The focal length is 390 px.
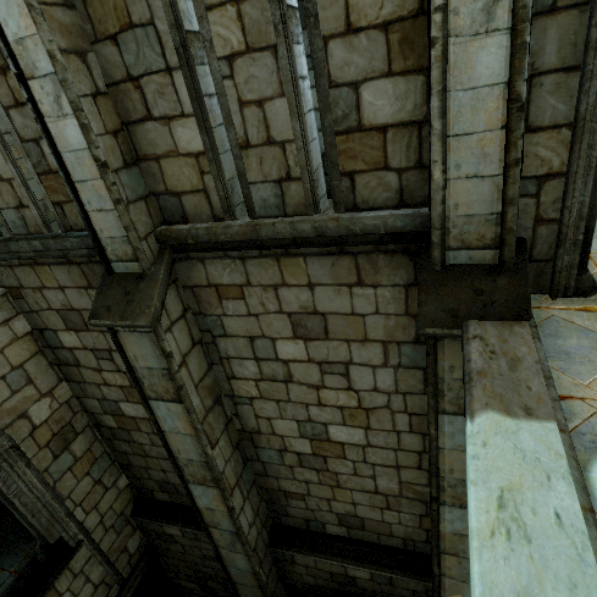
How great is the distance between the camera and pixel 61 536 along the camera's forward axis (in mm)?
7179

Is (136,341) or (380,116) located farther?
(136,341)

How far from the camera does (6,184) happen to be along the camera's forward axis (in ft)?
16.8

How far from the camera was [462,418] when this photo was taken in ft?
12.1

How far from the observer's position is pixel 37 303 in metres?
6.13

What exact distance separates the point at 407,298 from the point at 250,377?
255 centimetres

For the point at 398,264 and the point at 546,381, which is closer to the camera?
the point at 546,381

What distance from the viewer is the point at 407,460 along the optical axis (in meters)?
5.36

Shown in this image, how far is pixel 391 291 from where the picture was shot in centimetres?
407

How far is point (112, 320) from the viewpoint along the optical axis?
4.49 m

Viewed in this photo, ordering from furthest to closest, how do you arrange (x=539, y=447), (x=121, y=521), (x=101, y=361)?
(x=121, y=521) > (x=101, y=361) > (x=539, y=447)

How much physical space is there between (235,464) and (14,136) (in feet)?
17.1

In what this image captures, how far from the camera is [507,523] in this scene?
1760mm

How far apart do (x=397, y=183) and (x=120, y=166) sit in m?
2.80

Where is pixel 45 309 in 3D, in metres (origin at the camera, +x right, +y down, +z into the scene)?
(-3.81, 0.17, 6.15)

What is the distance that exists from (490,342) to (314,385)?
9.00ft

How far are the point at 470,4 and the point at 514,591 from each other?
319 cm

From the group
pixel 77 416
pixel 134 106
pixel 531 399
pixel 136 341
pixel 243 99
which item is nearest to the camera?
pixel 531 399

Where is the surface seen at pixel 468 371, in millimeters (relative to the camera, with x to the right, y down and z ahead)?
(1184, 511, 2648)

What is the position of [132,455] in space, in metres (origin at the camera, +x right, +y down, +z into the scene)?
(-3.19, 3.06, 7.76)

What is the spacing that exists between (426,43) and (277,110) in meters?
1.34

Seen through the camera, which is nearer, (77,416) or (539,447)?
(539,447)

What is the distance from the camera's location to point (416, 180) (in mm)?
3470
